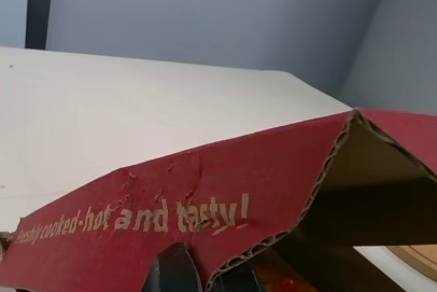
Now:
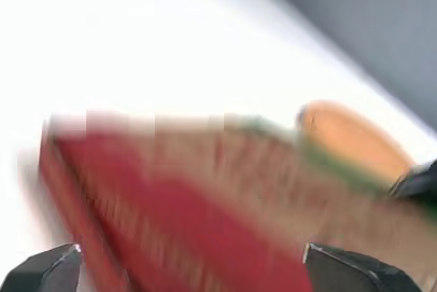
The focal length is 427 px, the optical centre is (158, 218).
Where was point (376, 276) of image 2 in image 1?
on the gripper
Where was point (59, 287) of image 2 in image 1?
on the gripper
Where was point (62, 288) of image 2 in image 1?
on the gripper
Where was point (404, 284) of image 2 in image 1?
on the gripper
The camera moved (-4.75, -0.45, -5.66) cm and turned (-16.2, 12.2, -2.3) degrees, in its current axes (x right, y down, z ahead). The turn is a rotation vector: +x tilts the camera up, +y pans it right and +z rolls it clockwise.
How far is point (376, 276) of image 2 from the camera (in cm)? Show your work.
Match in image 1: it moves with the camera, so can't triangulate
Depth ≈ 7.6 cm
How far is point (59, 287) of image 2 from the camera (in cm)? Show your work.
Match in image 1: it moves with the camera, so can't triangulate
Depth ≈ 8.5 cm
